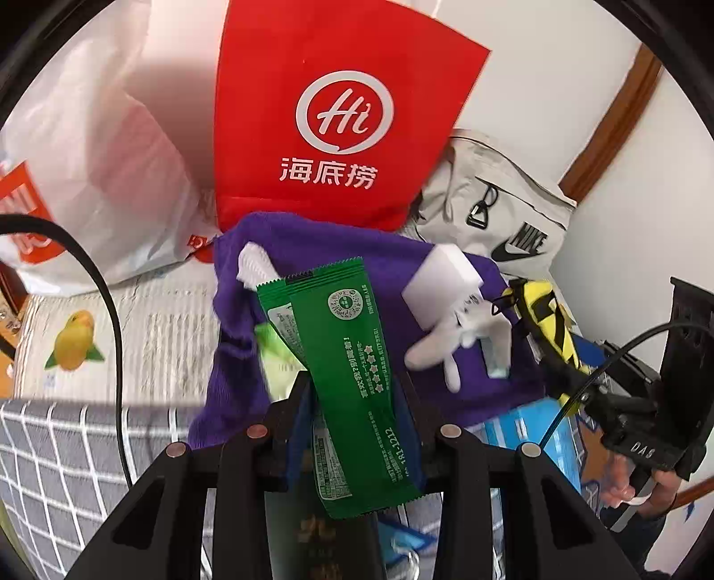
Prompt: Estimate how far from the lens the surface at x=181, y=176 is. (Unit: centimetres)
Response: From the lens, the surface at x=181, y=176 is about 19.8 centimeters away.

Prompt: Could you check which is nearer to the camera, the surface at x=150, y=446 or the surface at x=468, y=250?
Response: Between the surface at x=150, y=446 and the surface at x=468, y=250, the lens is nearest to the surface at x=150, y=446.

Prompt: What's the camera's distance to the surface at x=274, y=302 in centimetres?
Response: The camera is separated from the surface at x=274, y=302 by 12.4 centimeters.

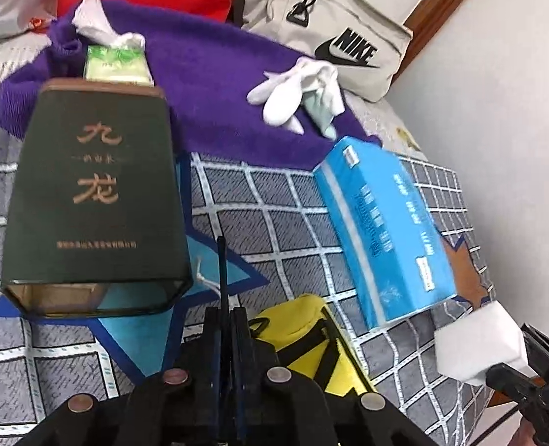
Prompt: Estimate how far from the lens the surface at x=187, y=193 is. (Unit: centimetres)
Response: From the lens, the surface at x=187, y=193 is about 20.3 centimeters away.

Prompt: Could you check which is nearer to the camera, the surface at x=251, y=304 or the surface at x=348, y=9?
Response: Between the surface at x=251, y=304 and the surface at x=348, y=9, the lens is nearest to the surface at x=251, y=304.

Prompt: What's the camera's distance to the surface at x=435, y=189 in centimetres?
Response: The camera is separated from the surface at x=435, y=189 by 45.1 centimeters.

